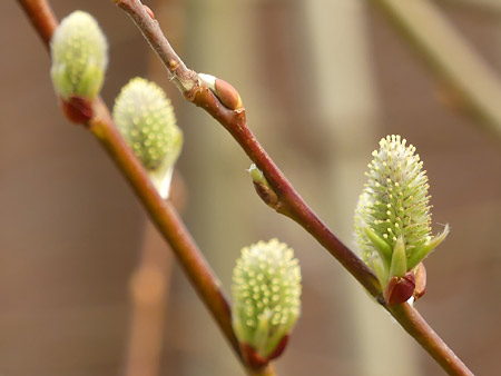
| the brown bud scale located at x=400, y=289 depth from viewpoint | 15.5 cm. |
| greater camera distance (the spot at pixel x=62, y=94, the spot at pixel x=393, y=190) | The spot at pixel x=62, y=94. |
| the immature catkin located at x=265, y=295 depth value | 18.2 cm. |
